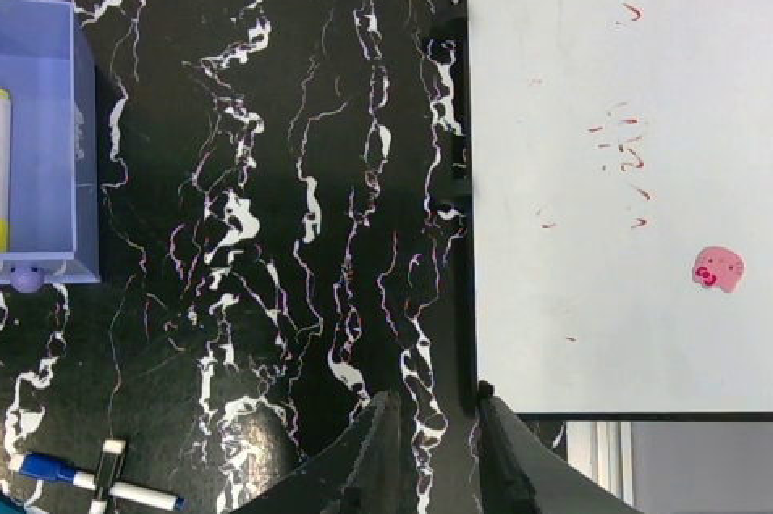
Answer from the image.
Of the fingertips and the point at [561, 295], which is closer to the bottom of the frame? The fingertips are closer to the bottom edge than the point at [561, 295].
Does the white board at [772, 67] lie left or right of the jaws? Hmm, right.
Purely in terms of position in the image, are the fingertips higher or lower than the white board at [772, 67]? In the image, the fingertips appear lower than the white board at [772, 67].
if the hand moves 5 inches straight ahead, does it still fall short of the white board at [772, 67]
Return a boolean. true
